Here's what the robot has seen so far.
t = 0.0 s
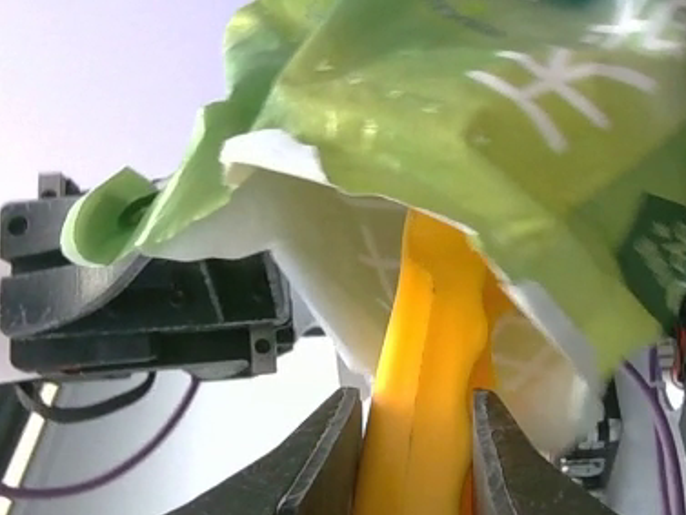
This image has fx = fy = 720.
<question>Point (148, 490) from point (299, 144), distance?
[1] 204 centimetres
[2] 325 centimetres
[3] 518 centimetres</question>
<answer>[1]</answer>
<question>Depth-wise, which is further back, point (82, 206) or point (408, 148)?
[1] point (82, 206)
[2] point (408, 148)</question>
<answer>[1]</answer>
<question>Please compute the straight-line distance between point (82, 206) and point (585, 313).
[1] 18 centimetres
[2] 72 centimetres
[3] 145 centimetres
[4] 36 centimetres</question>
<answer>[1]</answer>
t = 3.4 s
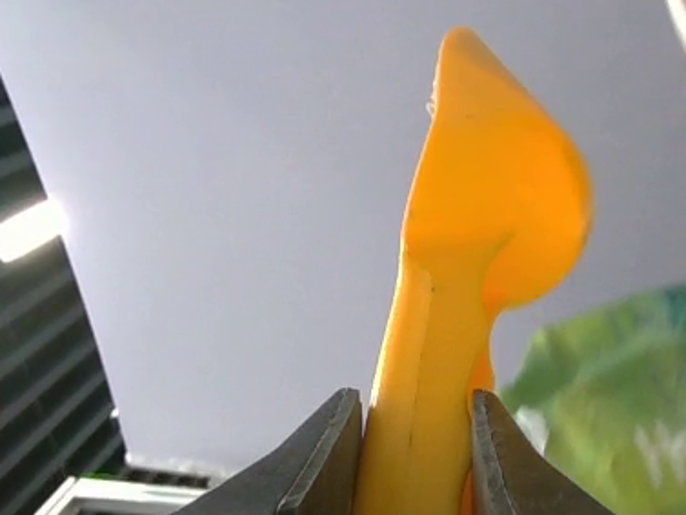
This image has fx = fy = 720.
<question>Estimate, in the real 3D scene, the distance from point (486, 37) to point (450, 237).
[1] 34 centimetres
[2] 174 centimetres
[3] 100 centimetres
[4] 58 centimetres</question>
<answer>[4]</answer>
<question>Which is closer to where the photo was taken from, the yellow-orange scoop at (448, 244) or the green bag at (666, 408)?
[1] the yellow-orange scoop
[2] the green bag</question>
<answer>[1]</answer>
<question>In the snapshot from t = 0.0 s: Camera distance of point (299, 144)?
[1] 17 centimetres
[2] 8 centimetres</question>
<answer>[1]</answer>
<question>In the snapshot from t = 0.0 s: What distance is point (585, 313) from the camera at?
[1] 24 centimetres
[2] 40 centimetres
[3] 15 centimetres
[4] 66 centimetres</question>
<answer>[3]</answer>
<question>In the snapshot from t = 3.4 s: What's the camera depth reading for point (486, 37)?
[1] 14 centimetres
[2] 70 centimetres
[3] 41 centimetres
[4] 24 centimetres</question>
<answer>[2]</answer>
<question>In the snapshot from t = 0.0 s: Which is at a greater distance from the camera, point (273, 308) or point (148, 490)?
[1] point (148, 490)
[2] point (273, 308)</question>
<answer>[1]</answer>
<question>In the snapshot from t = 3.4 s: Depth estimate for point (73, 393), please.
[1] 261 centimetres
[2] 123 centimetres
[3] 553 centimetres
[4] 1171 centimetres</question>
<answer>[1]</answer>
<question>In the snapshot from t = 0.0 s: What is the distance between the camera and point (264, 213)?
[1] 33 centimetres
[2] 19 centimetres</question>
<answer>[2]</answer>
